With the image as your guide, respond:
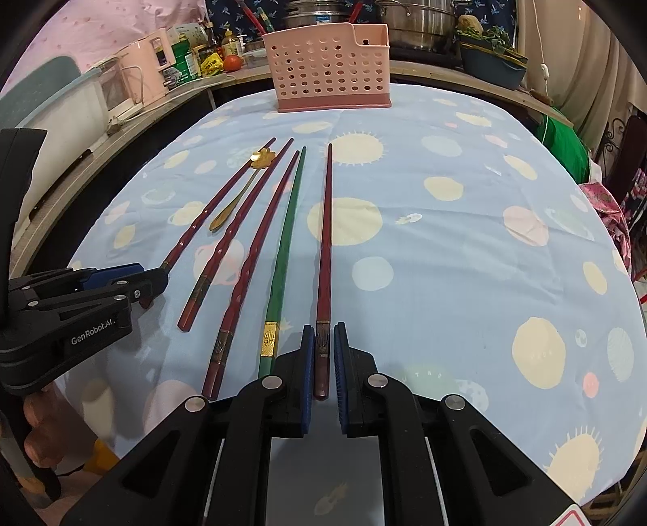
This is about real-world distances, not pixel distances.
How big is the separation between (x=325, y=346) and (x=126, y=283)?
0.395 ft

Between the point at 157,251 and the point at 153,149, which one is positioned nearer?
the point at 157,251

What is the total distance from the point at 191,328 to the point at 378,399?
0.12 metres

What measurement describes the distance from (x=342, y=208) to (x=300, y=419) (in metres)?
0.15

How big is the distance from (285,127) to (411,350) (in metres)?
0.31

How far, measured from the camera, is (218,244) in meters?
0.17

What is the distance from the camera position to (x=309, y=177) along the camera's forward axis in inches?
8.35

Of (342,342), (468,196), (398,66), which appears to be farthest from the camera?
(398,66)

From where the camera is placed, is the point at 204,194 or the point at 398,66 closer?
the point at 204,194

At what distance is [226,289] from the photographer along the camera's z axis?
0.498 ft

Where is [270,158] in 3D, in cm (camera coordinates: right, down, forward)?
(-5.6, -11.7, 23.6)

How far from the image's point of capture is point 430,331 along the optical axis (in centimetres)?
12.2

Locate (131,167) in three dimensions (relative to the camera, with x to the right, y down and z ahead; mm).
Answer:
(-494, -265, 454)

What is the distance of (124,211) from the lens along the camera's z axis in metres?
0.24

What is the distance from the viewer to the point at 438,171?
0.662ft

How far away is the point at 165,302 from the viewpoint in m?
0.15

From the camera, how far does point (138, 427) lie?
99 mm
